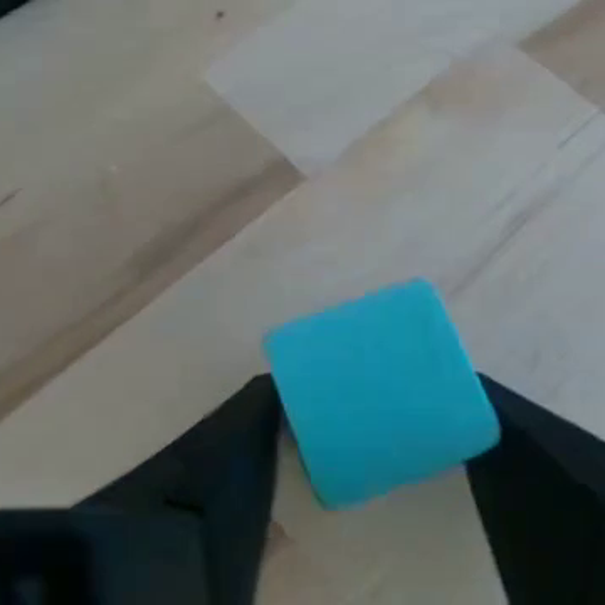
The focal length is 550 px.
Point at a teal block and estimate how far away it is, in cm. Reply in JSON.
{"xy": [384, 395], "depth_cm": 8.1}
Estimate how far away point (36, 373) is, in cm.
11.3
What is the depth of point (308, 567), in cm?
10.1
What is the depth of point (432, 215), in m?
0.127
